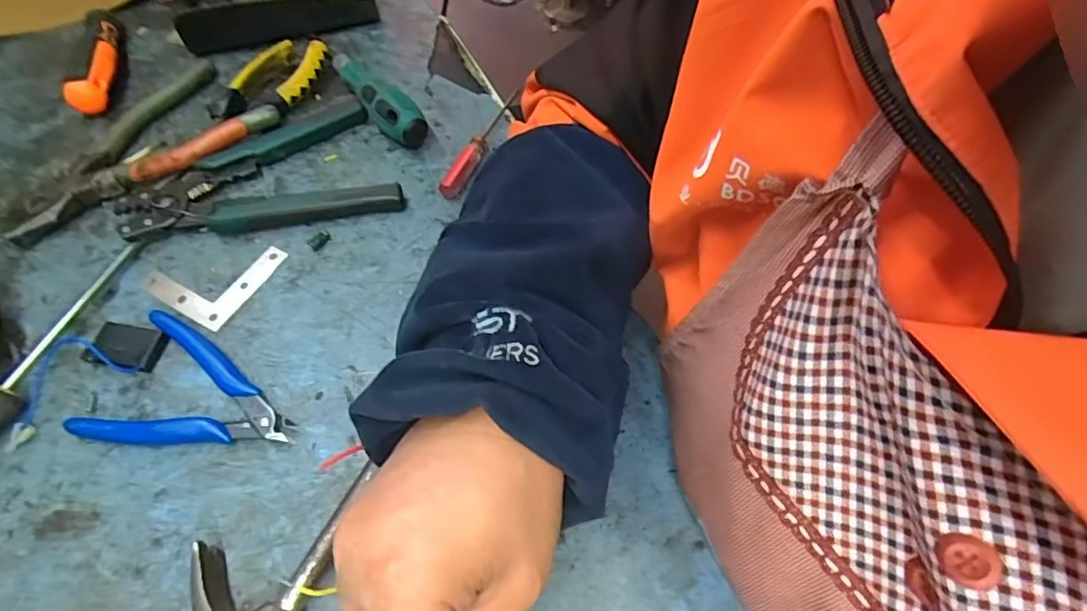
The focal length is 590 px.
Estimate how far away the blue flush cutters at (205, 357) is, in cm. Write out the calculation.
Edge pixels: (62, 424), (291, 424)
Actual size parallel to the image plane ≈ 13.0 cm
Size in pixels = 291 − 62 = 229 px
Depth = focal length × actual size ÷ size in pixels = 590 × 13.0 ÷ 229 = 33.5 cm
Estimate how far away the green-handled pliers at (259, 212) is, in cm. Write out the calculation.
Edge pixels: (115, 228), (402, 188)
Actual size parallel to the image plane ≈ 20.9 cm
Size in pixels = √((402 − 115)² + (228 − 188)²) = 290 px
Depth = focal length × actual size ÷ size in pixels = 590 × 20.9 ÷ 290 = 42.5 cm
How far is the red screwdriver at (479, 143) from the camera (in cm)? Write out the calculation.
Edge pixels: (516, 90), (447, 200)
Actual size parallel to the image plane ≈ 9.8 cm
Size in pixels = √((516 − 447)² + (200 − 90)²) = 130 px
Depth = focal length × actual size ÷ size in pixels = 590 × 9.8 ÷ 130 = 44.5 cm
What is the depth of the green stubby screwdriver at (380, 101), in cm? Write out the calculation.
Edge pixels: (338, 53), (419, 147)
Actual size parallel to the image plane ≈ 9.6 cm
Size in pixels = √((419 − 338)² + (147 − 53)²) = 124 px
Depth = focal length × actual size ÷ size in pixels = 590 × 9.6 ÷ 124 = 45.7 cm
